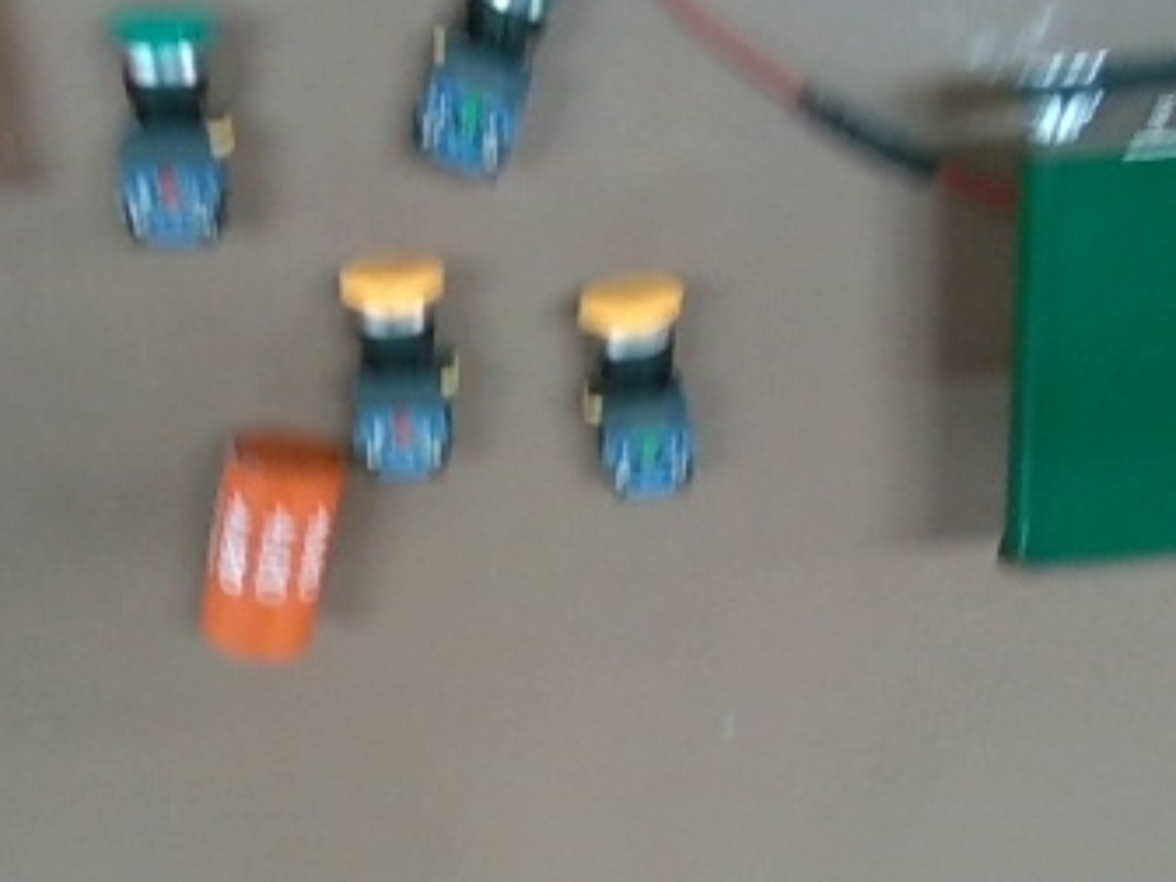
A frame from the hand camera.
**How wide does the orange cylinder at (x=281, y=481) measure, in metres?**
0.045 m

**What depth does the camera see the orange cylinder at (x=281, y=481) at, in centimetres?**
50.8 cm

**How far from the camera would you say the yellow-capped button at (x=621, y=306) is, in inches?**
19.7 in

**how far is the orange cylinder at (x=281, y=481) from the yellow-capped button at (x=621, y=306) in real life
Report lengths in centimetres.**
14.2 cm

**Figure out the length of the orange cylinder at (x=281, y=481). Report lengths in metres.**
0.089 m

